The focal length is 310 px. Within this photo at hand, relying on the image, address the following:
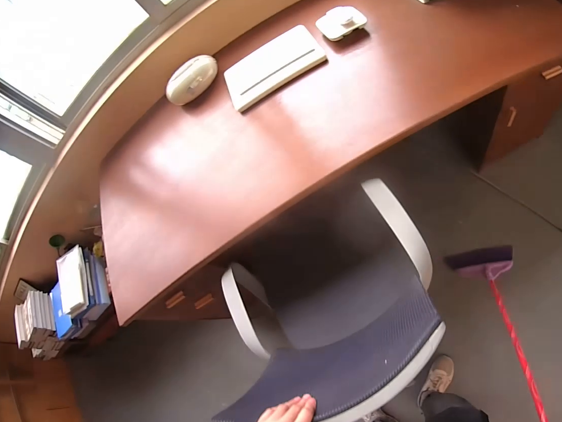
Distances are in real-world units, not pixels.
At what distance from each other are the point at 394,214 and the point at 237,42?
2.956ft

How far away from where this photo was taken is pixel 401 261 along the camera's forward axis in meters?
0.695

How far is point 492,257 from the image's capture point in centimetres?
115.4

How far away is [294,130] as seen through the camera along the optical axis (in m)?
0.866

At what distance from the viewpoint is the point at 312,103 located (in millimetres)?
865

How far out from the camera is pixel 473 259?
3.933ft

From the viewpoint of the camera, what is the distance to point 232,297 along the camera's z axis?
0.859 m

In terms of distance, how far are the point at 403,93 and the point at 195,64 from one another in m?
0.727

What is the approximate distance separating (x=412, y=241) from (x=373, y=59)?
55.8cm

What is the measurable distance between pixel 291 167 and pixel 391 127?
0.284 m

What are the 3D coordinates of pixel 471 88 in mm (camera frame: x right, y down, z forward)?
(472, -338, 655)

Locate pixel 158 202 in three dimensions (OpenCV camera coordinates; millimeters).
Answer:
(-428, -33, 1014)

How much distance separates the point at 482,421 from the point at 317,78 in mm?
1035

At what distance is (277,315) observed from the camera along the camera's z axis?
991 mm

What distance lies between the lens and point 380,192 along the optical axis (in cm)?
75.4

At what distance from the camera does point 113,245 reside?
3.624ft

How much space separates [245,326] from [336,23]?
3.111 ft

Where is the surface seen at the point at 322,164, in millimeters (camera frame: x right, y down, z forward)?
(105, -123, 803)
